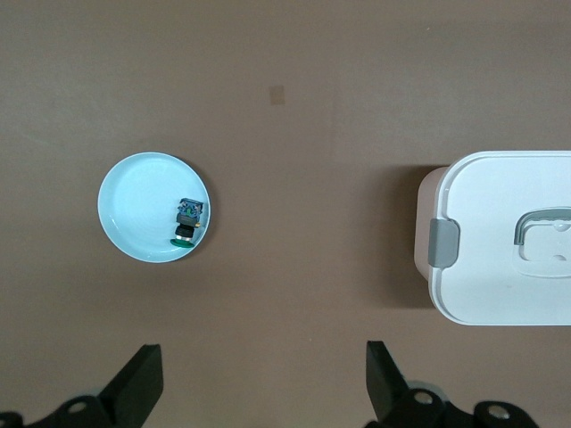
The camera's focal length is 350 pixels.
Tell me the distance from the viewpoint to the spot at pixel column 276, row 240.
Its depth is about 601 mm.
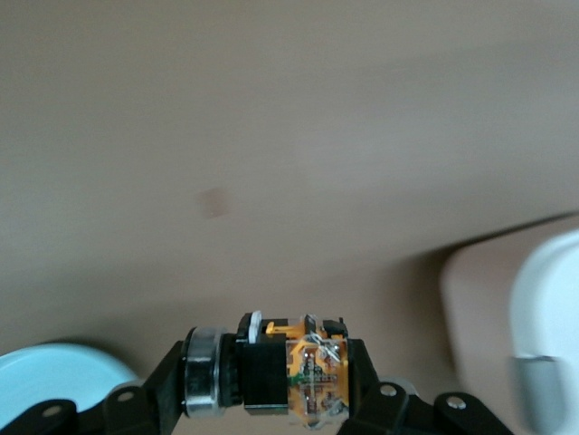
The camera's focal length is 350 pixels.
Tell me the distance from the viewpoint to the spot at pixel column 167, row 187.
Its depth is about 363 mm.
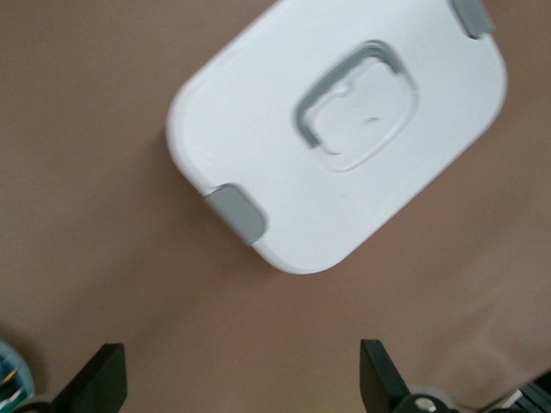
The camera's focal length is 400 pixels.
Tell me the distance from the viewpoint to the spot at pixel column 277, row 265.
Its depth is about 416 mm.
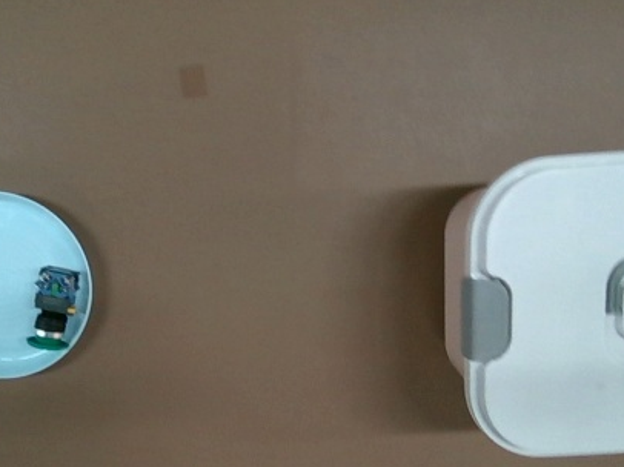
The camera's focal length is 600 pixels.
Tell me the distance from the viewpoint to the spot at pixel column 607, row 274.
Its depth is about 477 mm.
